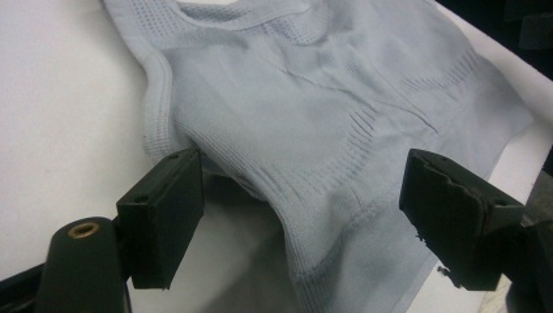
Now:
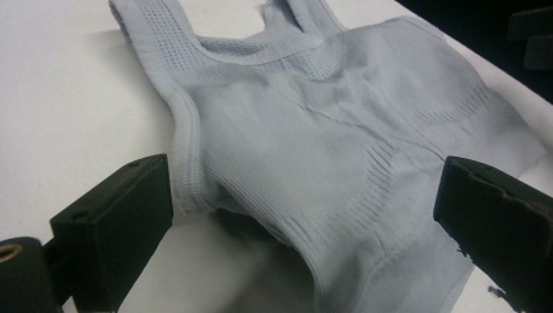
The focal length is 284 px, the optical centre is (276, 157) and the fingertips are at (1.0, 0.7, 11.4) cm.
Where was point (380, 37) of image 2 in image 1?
[368, 2]
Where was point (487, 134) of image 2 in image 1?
[474, 101]
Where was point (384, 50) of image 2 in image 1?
[371, 15]
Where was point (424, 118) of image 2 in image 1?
[410, 83]
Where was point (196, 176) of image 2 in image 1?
[166, 132]
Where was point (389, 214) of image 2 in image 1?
[368, 173]
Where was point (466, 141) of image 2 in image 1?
[452, 107]
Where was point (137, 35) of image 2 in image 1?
[112, 0]
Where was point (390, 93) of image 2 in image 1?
[376, 58]
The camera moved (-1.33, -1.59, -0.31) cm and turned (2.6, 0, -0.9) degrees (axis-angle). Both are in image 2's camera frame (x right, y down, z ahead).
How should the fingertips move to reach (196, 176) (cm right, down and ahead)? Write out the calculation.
In image 1: (166, 132)
Lens distortion: small
Corrected for the turn = (166, 132) rotated by (-2.6, 0, 0.9) degrees = (167, 143)
Shift in y = 143 − 176 = -33 px
Pixels from centre = 143 − 157 = -14 px
Depth = (focal length × move down − pixels from centre × move ahead) ÷ shift = (284 × (-1.59) − (-14) × (-0.31)) ÷ (-33) = (-451.56 − 4.34) ÷ (-33) = -455.9 ÷ (-33) = 13.8 cm
Right of the camera = (x − centre x) × depth ÷ focal length = (196 − 276) × 13.8 ÷ 284 = -3.9 cm
Down from the camera = (y − centre y) × depth ÷ focal length = (176 − 157) × 13.8 ÷ 284 = 0.9 cm
From the fingertips = (right, down, depth) − fingertips = (-3.9, 0.9, 13.8) − (1.0, 0.7, 11.4) = (-4.9, 0.2, 2.4) cm
If I closed now, would that point be between the fingertips? no
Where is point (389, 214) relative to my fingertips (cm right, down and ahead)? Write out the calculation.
In image 1: (368, 173)
Lens distortion: small
Corrected for the turn = (368, 173) rotated by (-2.6, 0, 0.9) degrees = (368, 187)
Shift in y = 187 − 214 = -27 px
Pixels from centre = 187 − 157 = 30 px
Depth = (focal length × move down − pixels from centre × move ahead) ÷ shift = (284 × (-1.59) − 30 × (-0.31)) ÷ (-27) = (-451.56 − (-9.3)) ÷ (-27) = -442.26 ÷ (-27) = 16.4 cm
Right of the camera = (x − centre x) × depth ÷ focal length = (389 − 276) × 16.4 ÷ 284 = 6.5 cm
Down from the camera = (y − centre y) × depth ÷ focal length = (214 − 157) × 16.4 ÷ 284 = 3.3 cm
From the fingertips = (right, down, depth) − fingertips = (6.5, 3.3, 16.4) − (1.0, 0.7, 11.4) = (5.5, 2.6, 5.0) cm
If I closed now, would that point be between the fingertips? no
